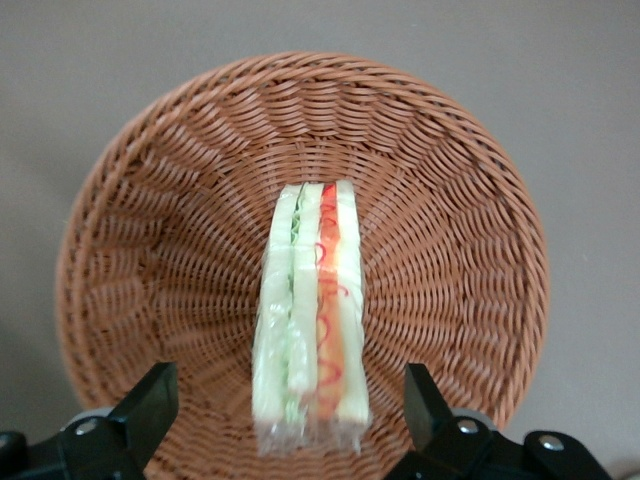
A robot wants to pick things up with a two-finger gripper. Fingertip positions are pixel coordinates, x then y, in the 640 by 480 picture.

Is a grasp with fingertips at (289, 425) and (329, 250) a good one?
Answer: No

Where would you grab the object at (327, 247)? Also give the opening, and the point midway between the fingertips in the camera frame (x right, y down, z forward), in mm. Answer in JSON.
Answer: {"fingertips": [[215, 336], [400, 343]], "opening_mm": 89, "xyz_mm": [-7, 46, 186]}

